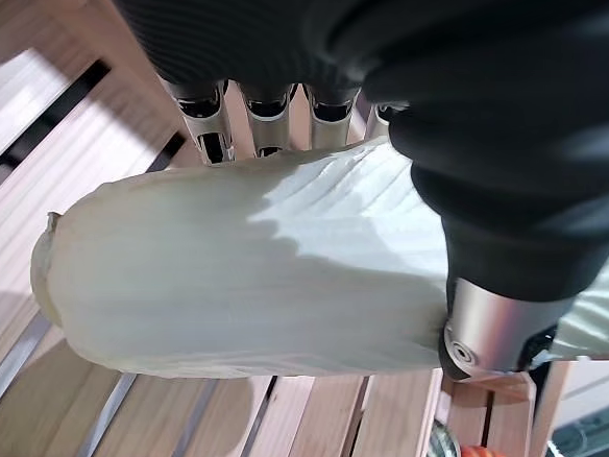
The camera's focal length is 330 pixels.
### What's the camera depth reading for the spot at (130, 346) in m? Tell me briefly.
From the viewpoint of this photo, the spot at (130, 346) is 0.108 meters away.

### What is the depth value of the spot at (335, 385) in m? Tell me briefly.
The z-distance from the camera to the spot at (335, 385) is 0.390 meters.

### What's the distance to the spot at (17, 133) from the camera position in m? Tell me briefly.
The distance between the lens and the spot at (17, 133) is 0.233 meters.

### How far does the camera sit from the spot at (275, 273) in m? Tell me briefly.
Along the camera's viewing axis, the spot at (275, 273) is 0.105 meters out.

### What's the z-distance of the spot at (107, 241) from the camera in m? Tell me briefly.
The spot at (107, 241) sits 0.110 meters from the camera.

